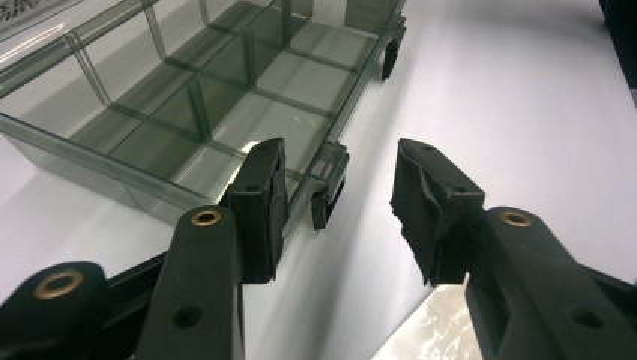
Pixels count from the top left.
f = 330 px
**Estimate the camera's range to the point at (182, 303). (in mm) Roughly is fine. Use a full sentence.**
The point at (182, 303) has a depth from the camera of 52mm.

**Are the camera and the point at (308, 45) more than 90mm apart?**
yes

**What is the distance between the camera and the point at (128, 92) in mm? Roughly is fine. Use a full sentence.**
In camera coordinates, the point at (128, 92) has a depth of 184mm.

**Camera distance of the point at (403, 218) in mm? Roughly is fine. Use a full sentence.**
Judging by eye, the point at (403, 218) is 103mm from the camera.

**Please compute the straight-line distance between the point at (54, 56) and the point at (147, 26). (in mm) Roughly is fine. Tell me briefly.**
Straight-line distance, the point at (54, 56) to the point at (147, 26): 58mm.

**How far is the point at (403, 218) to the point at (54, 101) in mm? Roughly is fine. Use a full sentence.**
The segment joining the point at (403, 218) and the point at (54, 101) has a length of 165mm.

